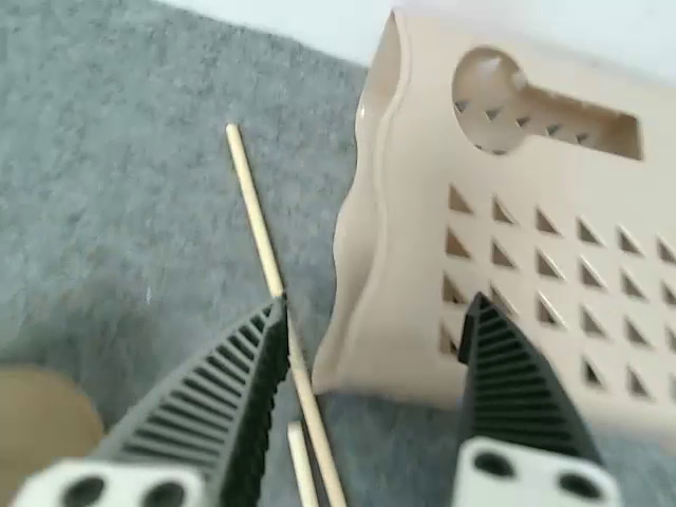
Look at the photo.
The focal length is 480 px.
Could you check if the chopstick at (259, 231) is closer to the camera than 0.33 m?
Yes.
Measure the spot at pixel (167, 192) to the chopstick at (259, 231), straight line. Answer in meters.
I'd say 0.045 m.
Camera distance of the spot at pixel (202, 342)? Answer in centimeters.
19.7 cm.
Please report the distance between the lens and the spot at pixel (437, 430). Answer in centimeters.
Depth: 20.2 cm.
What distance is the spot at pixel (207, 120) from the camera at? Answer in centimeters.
Maybe 23.1 cm.
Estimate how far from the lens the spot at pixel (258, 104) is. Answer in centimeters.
Depth: 23.8 cm.
